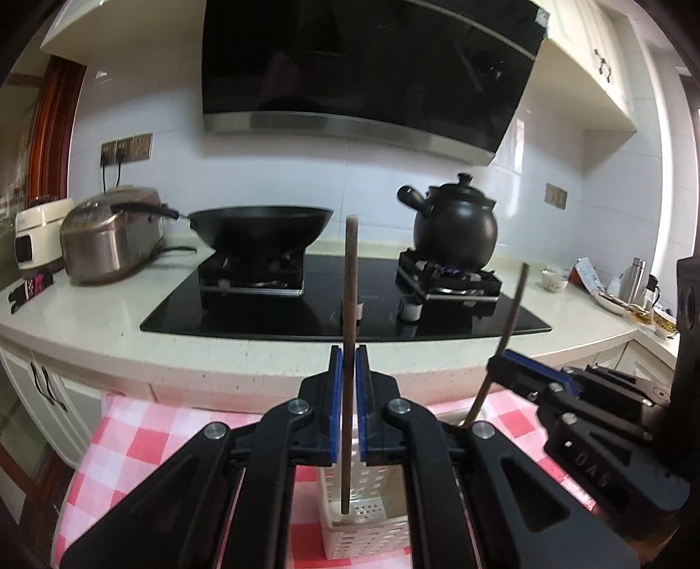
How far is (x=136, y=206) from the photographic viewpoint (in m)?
0.424

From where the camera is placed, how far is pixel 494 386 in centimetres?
41.2

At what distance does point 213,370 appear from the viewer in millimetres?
290

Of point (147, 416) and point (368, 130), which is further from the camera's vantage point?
point (368, 130)

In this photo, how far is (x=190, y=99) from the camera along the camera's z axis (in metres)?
0.604

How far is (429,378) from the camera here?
34.4cm

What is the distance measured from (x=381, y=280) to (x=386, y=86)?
1.684 ft

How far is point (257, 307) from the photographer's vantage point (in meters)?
0.449

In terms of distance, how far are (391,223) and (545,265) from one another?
831 millimetres

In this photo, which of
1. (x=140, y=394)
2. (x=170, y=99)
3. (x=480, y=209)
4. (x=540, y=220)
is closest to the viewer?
(x=140, y=394)

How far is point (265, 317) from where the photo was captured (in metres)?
0.421

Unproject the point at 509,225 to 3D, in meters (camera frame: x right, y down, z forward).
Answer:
(0.660, -0.257, 0.952)

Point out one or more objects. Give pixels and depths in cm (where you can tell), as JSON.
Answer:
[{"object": "white holder", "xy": [355, 530]}, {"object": "brown chopstick", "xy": [350, 307]}, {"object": "checked cloth", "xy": [145, 442], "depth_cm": 24.2}]

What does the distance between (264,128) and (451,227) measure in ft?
1.861

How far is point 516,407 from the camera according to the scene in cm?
38.2

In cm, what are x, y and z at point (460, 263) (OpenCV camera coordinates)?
(25.2, -5.5, 57.3)

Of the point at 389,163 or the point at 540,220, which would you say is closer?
the point at 389,163

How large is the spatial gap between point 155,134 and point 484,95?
1037mm
